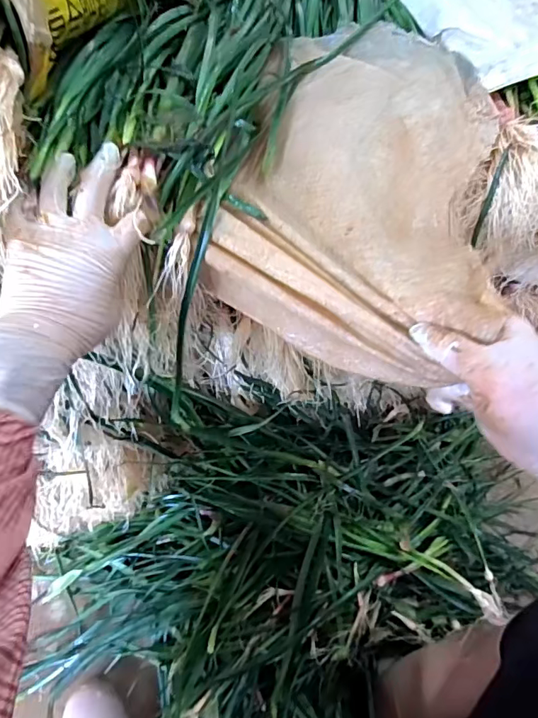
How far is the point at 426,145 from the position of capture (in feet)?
1.478

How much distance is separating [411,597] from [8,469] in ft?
1.796

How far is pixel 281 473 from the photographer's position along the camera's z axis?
25.95 inches

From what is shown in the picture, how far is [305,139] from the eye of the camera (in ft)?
1.439

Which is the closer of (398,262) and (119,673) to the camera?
(398,262)

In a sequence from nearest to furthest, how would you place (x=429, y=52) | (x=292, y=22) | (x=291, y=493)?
(x=429, y=52)
(x=292, y=22)
(x=291, y=493)

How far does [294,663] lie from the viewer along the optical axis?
22.38 inches

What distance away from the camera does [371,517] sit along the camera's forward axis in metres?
0.639

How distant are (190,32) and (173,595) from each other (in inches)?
26.42

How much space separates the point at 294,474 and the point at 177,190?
1.366 feet

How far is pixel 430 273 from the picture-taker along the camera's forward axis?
1.110 ft

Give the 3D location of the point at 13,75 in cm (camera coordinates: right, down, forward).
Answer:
(-17.5, -19.4, 32.2)

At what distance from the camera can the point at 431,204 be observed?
1.388 feet

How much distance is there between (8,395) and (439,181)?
399mm

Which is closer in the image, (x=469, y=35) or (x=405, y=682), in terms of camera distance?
(x=469, y=35)

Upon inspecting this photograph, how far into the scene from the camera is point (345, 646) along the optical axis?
56.6 centimetres

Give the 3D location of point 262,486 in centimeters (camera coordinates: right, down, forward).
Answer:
(-0.8, 17.8, 65.8)

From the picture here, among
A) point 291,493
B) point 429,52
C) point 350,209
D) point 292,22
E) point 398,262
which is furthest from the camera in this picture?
point 291,493

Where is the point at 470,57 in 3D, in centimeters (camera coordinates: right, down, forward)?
(21.7, -32.5, 50.7)

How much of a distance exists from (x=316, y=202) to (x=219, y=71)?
6.37 inches

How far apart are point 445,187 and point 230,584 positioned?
517 millimetres

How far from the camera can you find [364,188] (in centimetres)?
40.1

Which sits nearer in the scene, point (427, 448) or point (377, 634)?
point (377, 634)
